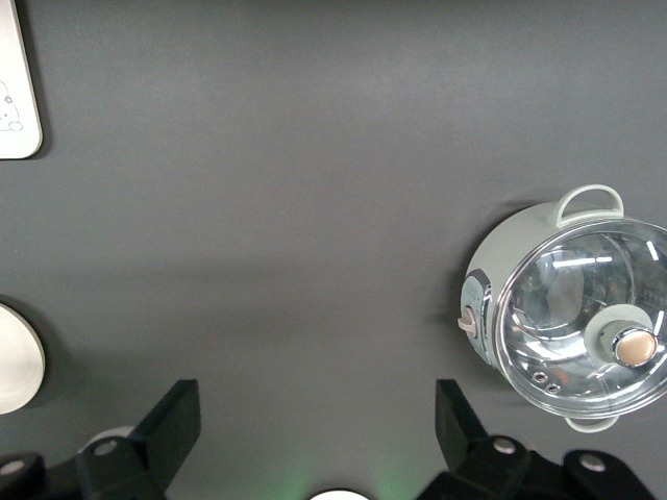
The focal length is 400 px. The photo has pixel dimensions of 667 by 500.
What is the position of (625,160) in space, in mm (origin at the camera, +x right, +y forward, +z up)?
(384, 529, 120)

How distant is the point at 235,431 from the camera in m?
0.646

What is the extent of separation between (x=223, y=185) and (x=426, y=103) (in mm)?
290

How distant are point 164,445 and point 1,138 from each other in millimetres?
607

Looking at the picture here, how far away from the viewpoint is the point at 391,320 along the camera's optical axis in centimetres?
59.2

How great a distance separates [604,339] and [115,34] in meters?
0.670

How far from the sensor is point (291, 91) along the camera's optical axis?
20.32 inches

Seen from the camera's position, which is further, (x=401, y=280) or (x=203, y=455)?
(x=203, y=455)

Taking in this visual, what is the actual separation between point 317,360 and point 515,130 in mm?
426

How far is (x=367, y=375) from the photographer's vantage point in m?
0.616

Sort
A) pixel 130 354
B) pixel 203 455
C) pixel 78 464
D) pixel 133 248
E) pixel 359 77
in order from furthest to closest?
pixel 203 455, pixel 130 354, pixel 133 248, pixel 359 77, pixel 78 464

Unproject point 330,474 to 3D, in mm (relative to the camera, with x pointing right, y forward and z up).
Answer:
(-9, 663, -369)

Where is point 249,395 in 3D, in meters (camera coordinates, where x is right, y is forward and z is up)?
(-0.135, 0.629, -0.225)

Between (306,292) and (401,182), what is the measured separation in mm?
204

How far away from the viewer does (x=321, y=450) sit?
2.138 ft

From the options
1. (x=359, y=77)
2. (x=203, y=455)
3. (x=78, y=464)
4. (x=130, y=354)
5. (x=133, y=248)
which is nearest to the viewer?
(x=78, y=464)

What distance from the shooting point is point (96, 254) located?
577 millimetres

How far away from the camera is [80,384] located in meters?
0.631

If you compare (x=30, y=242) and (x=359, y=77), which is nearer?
(x=359, y=77)

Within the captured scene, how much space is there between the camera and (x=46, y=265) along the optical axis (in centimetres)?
58.3

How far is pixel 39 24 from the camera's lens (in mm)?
503

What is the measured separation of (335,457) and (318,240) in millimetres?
365
